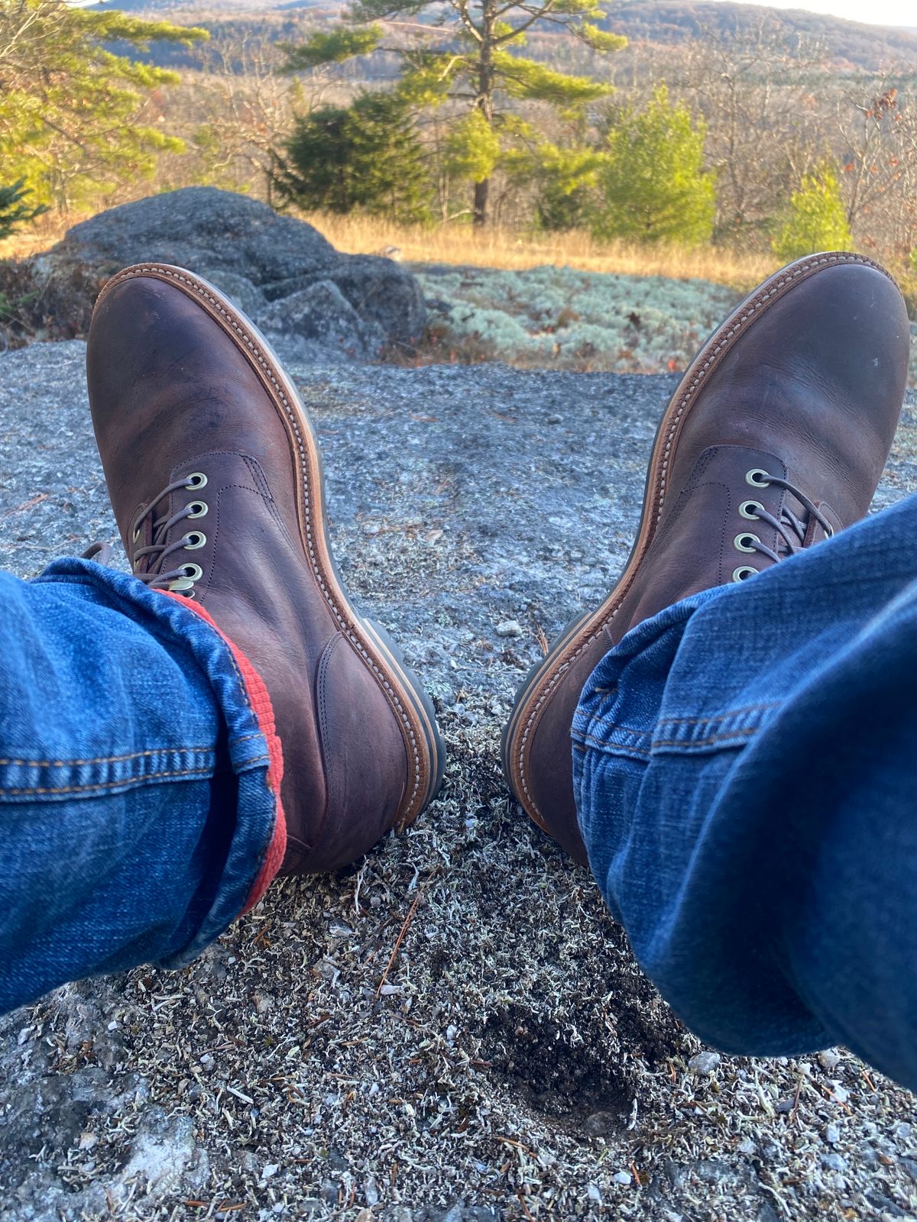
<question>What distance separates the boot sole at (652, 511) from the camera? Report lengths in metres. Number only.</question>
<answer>0.555</answer>
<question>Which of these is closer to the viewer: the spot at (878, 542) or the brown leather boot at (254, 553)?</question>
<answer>spot at (878, 542)</answer>
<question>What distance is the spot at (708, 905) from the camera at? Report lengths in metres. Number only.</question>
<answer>0.292</answer>
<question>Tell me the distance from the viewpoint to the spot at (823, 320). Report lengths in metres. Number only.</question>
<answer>0.599</answer>
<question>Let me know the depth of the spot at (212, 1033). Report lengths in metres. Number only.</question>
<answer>0.404</answer>
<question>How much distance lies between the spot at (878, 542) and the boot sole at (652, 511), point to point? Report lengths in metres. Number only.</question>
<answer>0.261</answer>
